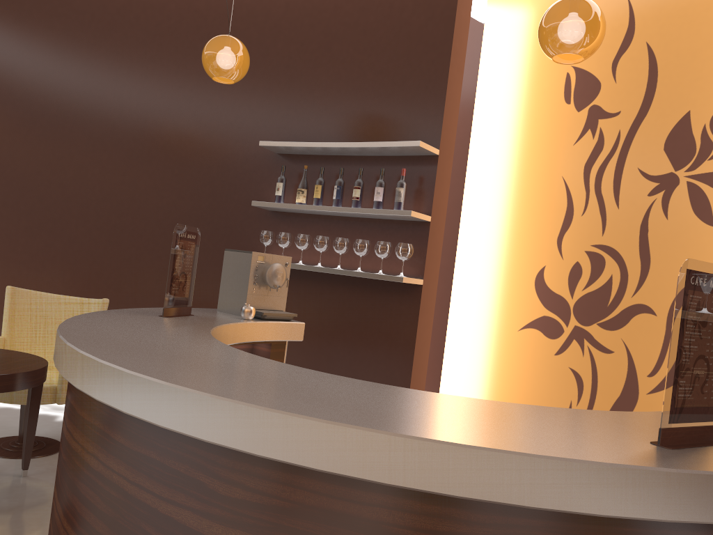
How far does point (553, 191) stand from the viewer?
14.2 ft

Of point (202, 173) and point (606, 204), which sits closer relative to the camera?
point (606, 204)

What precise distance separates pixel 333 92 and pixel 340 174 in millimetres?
690

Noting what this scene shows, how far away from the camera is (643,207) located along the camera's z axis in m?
3.86

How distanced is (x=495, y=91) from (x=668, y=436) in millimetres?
3851

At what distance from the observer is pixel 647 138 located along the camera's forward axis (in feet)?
12.8

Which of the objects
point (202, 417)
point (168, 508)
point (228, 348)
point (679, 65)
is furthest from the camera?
point (679, 65)

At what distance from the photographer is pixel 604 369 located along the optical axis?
12.9 ft

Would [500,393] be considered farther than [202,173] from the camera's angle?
No

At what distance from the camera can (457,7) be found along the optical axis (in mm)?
4115

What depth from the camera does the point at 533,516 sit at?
3.88 feet

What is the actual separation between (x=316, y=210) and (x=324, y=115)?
0.80m

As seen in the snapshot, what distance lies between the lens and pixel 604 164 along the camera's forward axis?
4.07m

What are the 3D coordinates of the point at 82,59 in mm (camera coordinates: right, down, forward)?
(-2326, -1764, 5242)

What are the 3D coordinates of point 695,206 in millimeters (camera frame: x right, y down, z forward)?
(2002, -359, 3642)

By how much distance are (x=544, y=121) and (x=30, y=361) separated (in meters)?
3.68

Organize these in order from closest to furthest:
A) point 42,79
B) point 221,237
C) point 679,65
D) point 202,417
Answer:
point 202,417
point 679,65
point 221,237
point 42,79

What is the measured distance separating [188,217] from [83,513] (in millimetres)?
3596

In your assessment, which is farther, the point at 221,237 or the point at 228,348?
the point at 221,237

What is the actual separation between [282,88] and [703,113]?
2904 millimetres

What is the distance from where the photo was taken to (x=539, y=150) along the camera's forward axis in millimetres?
4436

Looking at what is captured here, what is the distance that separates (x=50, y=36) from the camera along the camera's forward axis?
5.28 metres

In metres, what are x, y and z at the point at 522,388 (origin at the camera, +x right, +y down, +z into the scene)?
(1.17, 0.85, 4.35)
